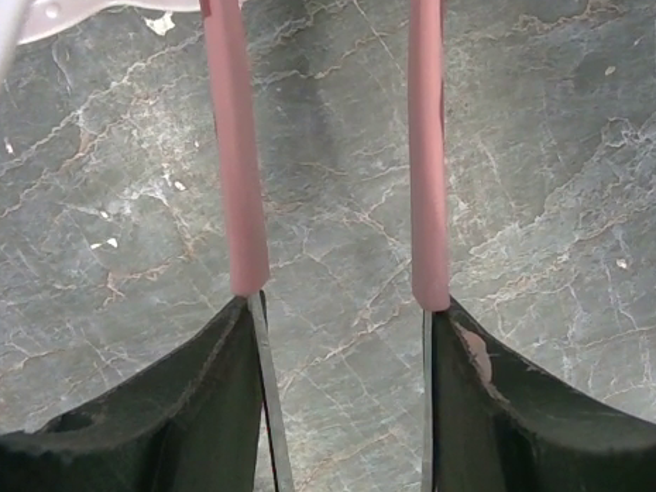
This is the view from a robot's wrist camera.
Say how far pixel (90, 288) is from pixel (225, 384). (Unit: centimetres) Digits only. 14.0
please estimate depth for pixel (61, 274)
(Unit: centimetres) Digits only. 21.4
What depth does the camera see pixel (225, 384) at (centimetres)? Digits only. 9.5
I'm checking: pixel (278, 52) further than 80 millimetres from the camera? Yes
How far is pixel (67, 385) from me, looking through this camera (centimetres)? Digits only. 23.4
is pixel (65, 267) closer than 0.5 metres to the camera Yes
